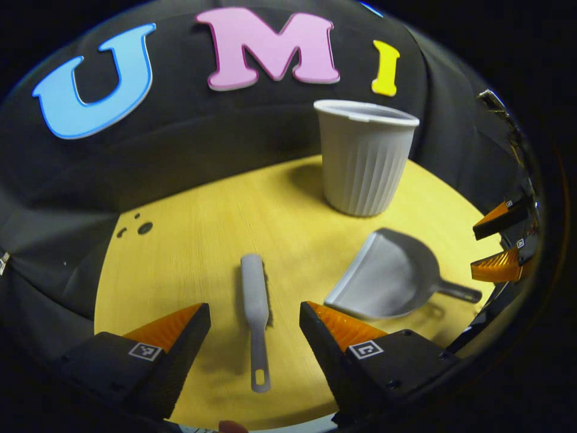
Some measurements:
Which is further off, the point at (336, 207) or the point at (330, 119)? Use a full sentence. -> Measured from the camera, the farther of the point at (336, 207) and the point at (330, 119) is the point at (336, 207).
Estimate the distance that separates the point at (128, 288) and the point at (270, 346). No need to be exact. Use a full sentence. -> Taking depth into account, the point at (128, 288) and the point at (270, 346) are 0.31 metres apart.
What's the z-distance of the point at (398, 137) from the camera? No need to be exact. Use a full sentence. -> From where the picture was taken, the point at (398, 137) is about 0.25 metres away.
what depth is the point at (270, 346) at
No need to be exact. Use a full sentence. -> In camera coordinates, the point at (270, 346) has a depth of 0.21 metres.
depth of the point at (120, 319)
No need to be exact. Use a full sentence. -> Along the camera's viewing axis, the point at (120, 319) is 0.21 metres out.
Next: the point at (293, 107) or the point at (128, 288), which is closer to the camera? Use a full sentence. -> Between the point at (293, 107) and the point at (128, 288), the one more in the foreground is the point at (128, 288).
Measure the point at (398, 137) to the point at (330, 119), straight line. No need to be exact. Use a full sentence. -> The distance separating the point at (398, 137) and the point at (330, 119) is roughly 0.12 metres.
